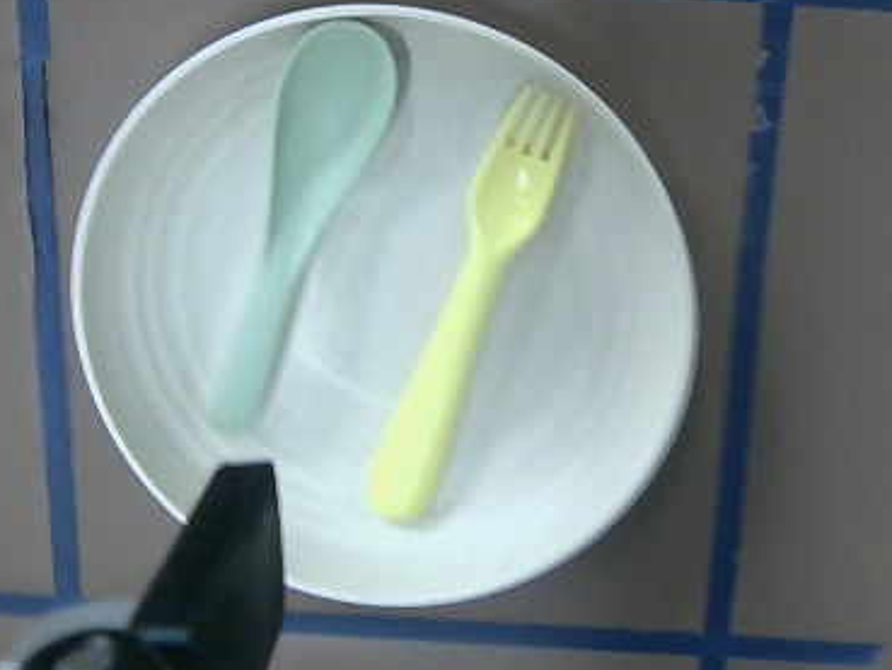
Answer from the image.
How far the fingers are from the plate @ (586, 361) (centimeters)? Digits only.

23.8

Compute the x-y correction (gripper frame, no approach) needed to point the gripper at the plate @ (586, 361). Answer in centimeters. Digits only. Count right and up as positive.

(0.1, -6.2)

